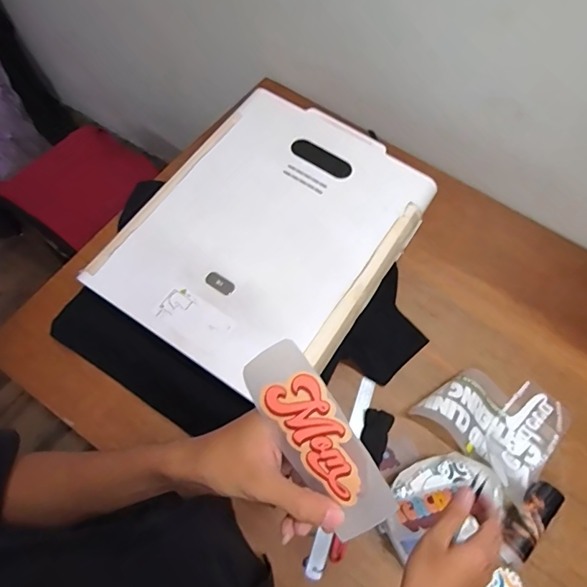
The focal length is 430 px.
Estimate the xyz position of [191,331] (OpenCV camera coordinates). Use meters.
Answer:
(-0.154, 0.057, 0.643)

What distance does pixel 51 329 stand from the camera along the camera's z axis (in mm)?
784

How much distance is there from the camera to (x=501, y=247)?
0.956 meters

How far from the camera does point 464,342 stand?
33.64 inches

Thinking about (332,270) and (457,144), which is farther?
(457,144)

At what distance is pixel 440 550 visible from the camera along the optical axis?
401 millimetres

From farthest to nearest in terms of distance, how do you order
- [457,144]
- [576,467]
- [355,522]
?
1. [457,144]
2. [576,467]
3. [355,522]

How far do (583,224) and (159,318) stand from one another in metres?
0.942

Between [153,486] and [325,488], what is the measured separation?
0.142 metres

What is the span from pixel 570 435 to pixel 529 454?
0.089 meters

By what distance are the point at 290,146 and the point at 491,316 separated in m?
0.532

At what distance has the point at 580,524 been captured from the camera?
2.359 feet

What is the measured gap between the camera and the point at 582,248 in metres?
0.995

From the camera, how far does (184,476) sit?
31.5cm

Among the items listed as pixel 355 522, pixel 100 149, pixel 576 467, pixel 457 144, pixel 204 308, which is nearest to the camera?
pixel 355 522

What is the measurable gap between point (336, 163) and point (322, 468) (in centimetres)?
60.8

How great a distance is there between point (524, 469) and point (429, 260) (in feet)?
1.403

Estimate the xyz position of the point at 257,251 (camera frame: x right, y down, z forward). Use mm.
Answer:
(-60, -69, 701)

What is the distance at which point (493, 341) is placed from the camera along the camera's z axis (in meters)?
0.860

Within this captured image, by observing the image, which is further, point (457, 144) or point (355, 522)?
point (457, 144)

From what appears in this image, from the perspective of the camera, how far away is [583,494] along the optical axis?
0.739 meters

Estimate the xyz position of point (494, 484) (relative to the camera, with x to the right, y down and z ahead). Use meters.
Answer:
(0.332, 0.314, 0.702)

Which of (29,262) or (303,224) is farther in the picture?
(29,262)
